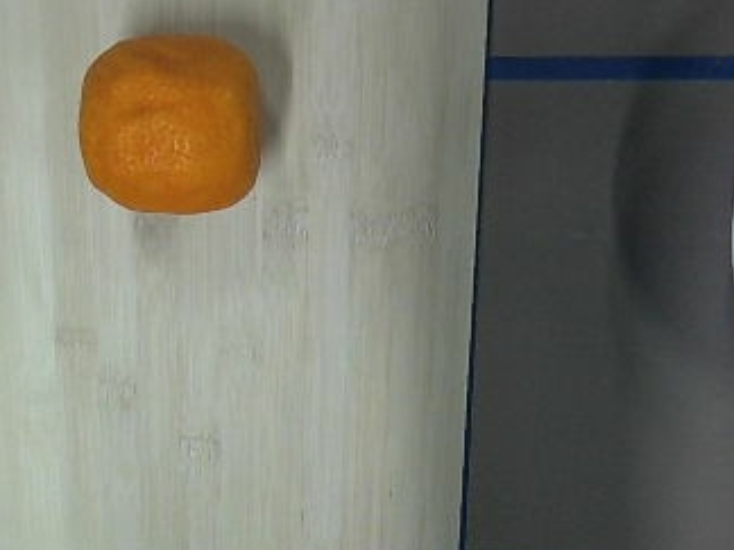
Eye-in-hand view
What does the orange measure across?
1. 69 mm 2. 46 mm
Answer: 1
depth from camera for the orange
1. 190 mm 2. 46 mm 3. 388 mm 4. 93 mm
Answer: 3
